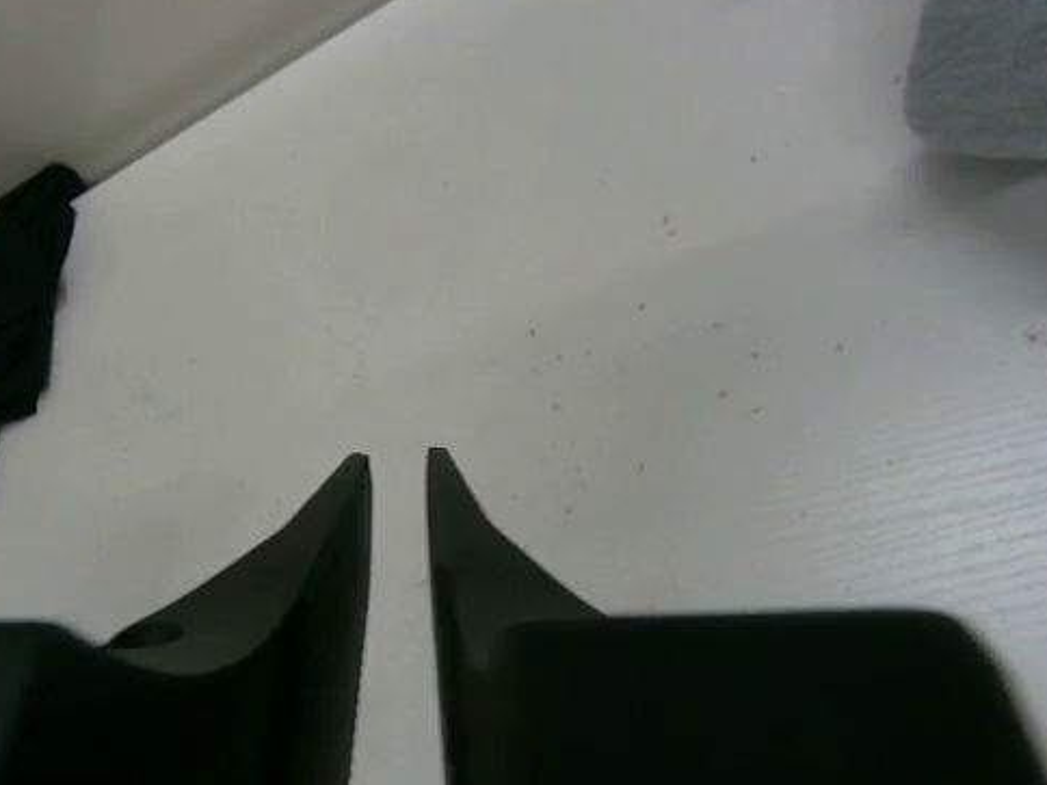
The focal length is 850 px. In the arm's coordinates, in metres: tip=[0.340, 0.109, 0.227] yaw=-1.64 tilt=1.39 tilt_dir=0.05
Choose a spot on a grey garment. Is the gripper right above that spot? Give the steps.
Grey garment: pixel (1011, 74)
Spot straight below the gripper: (738, 637)
Offset right in the picture ≈ 0.126 m
Offset up in the picture ≈ 0.133 m
Picture right, in the arm's axes = (cos(yaw), sin(yaw)) = (cos(-1.64), sin(-1.64)) = (-0.069, -0.998)
Picture up, in the arm's axes = (-sin(yaw), cos(yaw)) = (0.998, -0.069)
Move = offset right · picture right + offset up · picture up = 0.126 · (-0.069, -0.998) + 0.133 · (0.998, -0.069) = (0.124, -0.135) m
Target = tip + move = (0.340, 0.109) + (0.124, -0.135) = (0.464, -0.026) m
Distance to move = √(0.124² + (-0.135)²) = 0.183 m
Lined up (within 0.02 m)? 0.183 ≥ 0.02, so no
